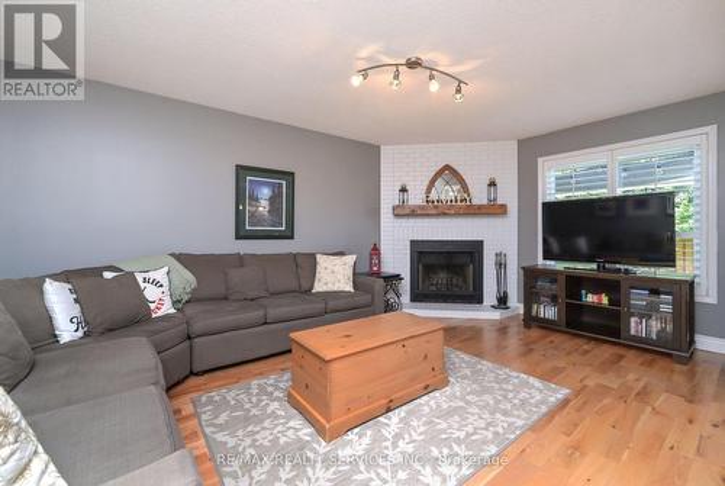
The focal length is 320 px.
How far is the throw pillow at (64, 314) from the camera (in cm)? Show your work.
Edge pixels: (48, 278), (69, 342)
Real size ≈ 41.1 cm
Apparent size = √((69 − 48)² + (342 − 278)²) = 67 px
Distance from the camera = focal length × real size ÷ apparent size = 320 × 41.1 ÷ 67 = 196.3 cm
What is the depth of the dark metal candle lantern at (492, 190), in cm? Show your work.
Edge pixels: (492, 177), (492, 203)
Real size ≈ 36.6 cm
Apparent size = 203 − 177 = 26 px
Distance from the camera = focal length × real size ÷ apparent size = 320 × 36.6 ÷ 26 = 450.5 cm
